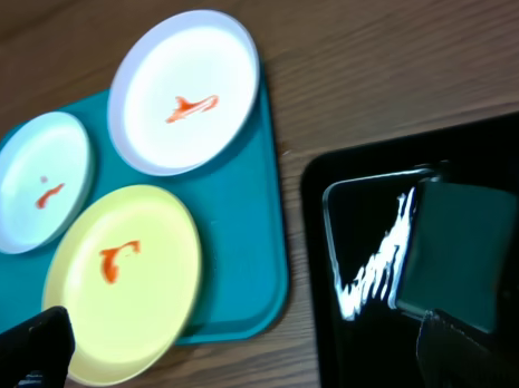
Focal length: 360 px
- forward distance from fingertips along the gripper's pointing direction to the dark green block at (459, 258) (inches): 5.0
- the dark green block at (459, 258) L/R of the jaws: right
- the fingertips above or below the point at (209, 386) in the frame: above
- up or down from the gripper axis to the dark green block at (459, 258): down
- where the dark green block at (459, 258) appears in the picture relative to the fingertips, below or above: above
